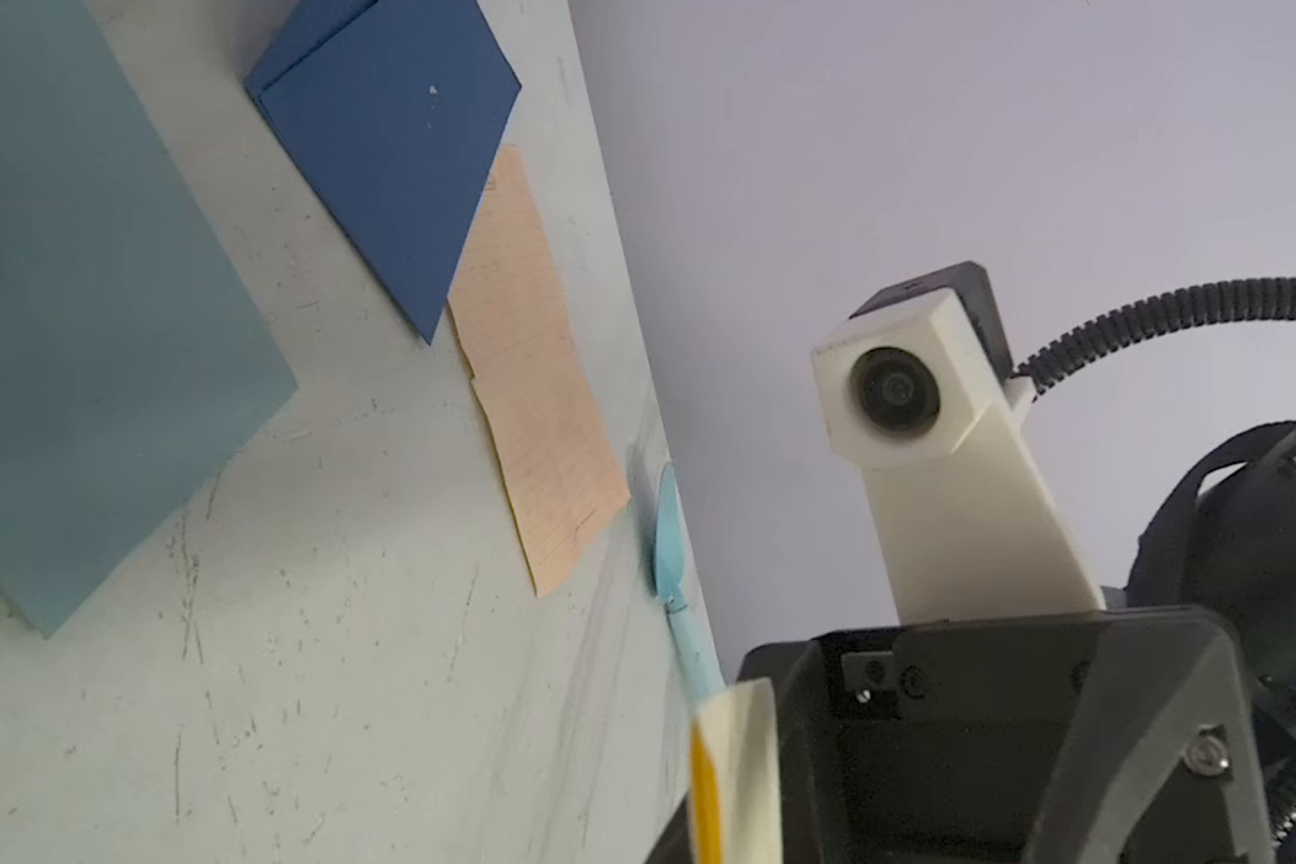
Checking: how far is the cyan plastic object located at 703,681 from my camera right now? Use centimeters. about 61.0 cm
